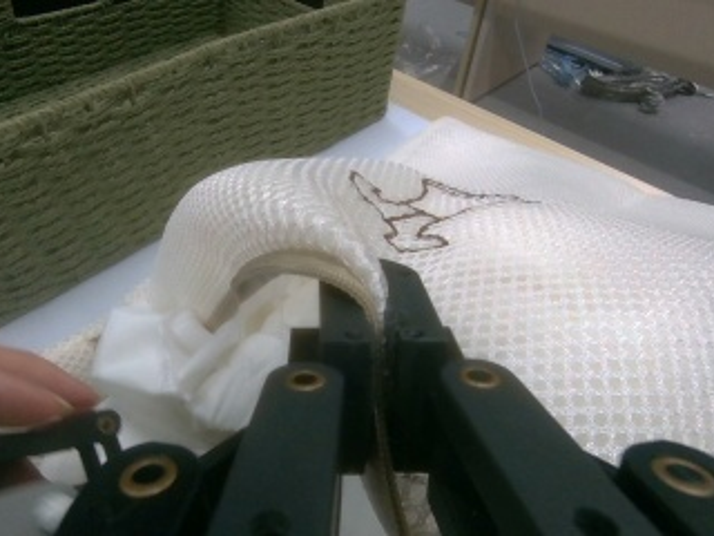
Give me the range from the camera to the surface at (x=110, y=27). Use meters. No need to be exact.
around 0.48 meters
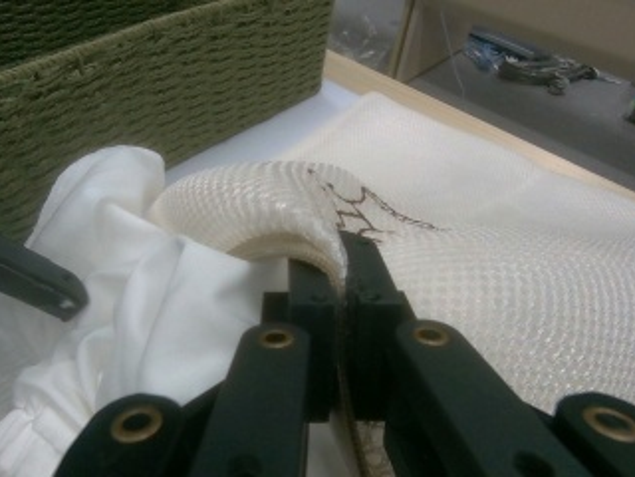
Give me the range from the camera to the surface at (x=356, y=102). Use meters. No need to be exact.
around 0.44 meters
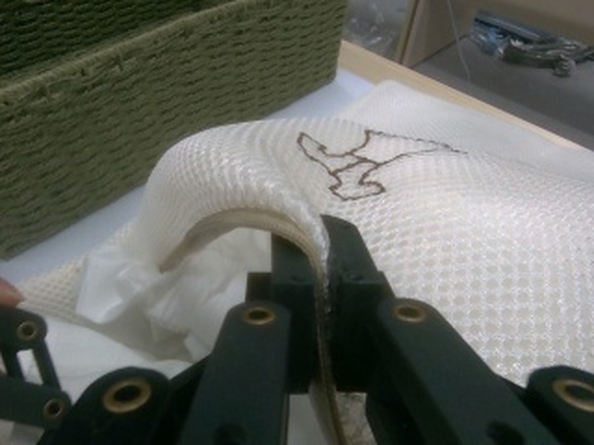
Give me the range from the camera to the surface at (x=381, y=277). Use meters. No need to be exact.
around 0.08 meters
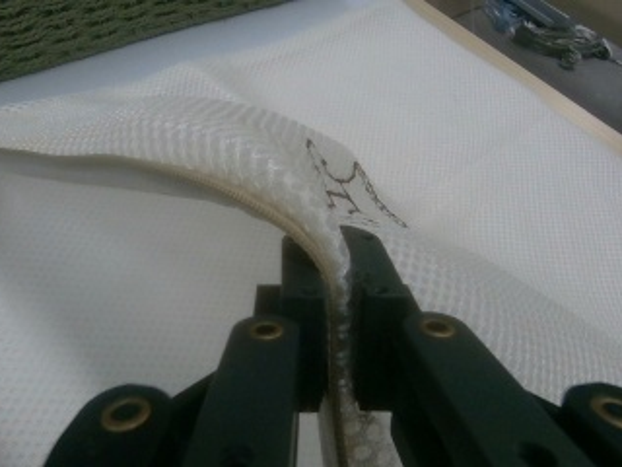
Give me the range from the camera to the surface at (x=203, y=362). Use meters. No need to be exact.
around 0.19 meters
